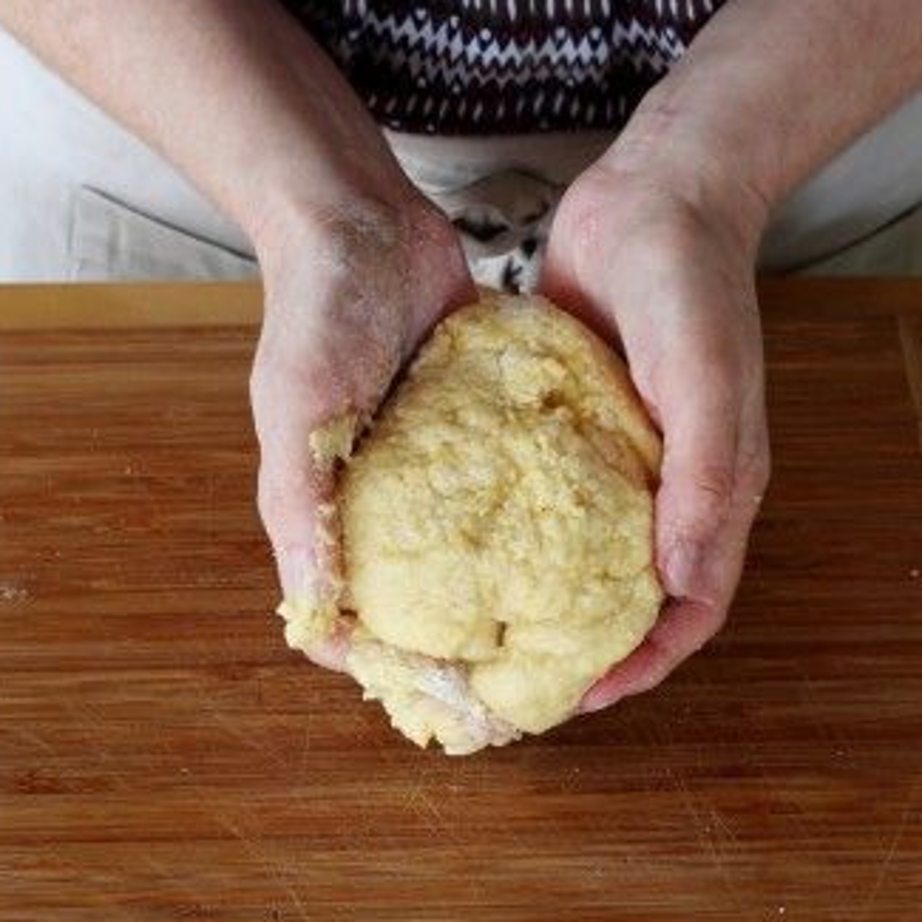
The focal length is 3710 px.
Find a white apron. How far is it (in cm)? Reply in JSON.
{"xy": [500, 194], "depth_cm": 139.0}
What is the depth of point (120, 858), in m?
1.225
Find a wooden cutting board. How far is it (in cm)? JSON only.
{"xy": [486, 875], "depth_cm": 122.7}
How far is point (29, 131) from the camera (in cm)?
145.1
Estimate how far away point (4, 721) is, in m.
1.254
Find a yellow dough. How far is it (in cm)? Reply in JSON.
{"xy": [495, 529], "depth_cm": 122.2}
